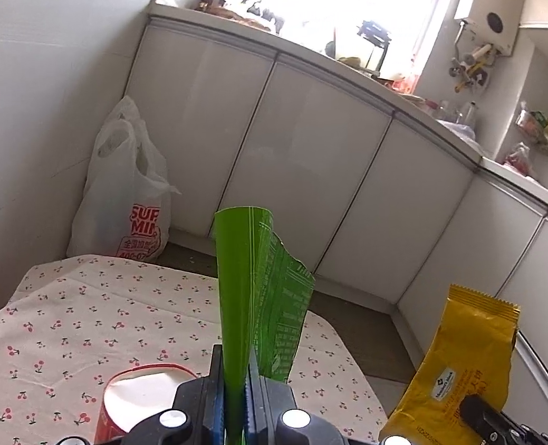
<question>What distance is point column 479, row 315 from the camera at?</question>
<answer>178 mm</answer>
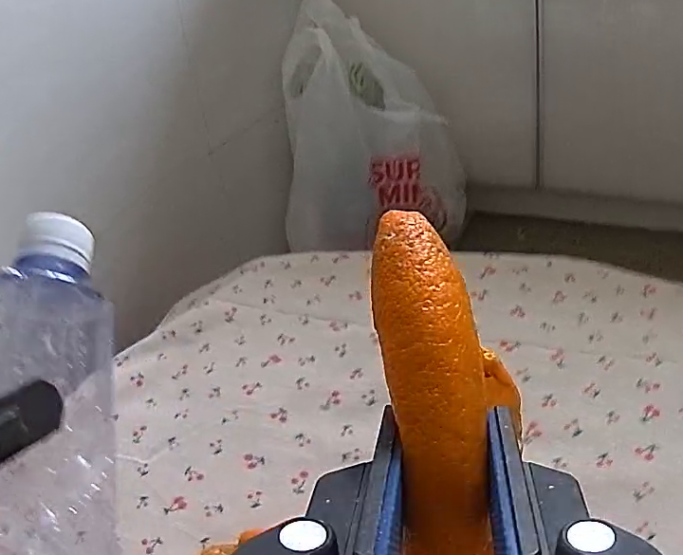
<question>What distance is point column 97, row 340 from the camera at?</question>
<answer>199 mm</answer>
